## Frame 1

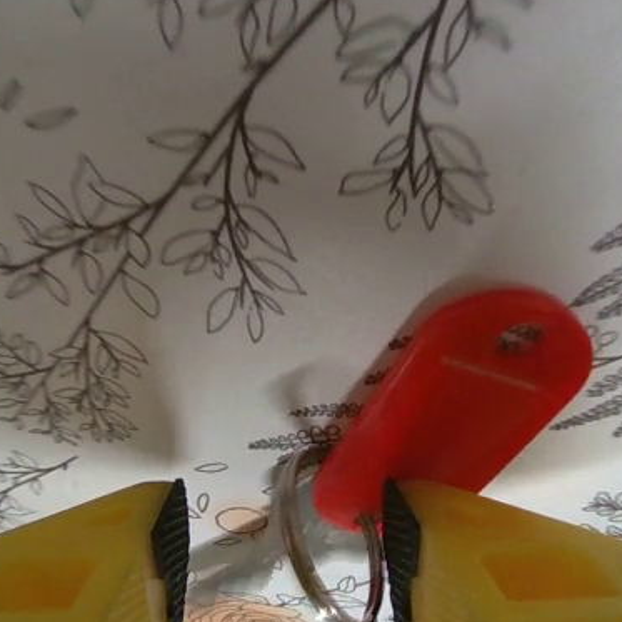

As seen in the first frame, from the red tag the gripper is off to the left.
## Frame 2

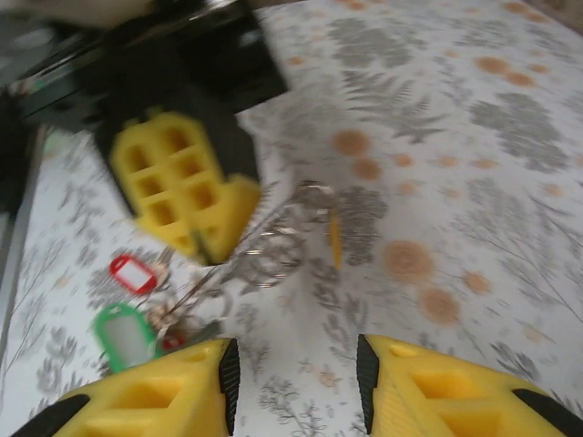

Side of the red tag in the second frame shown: left.
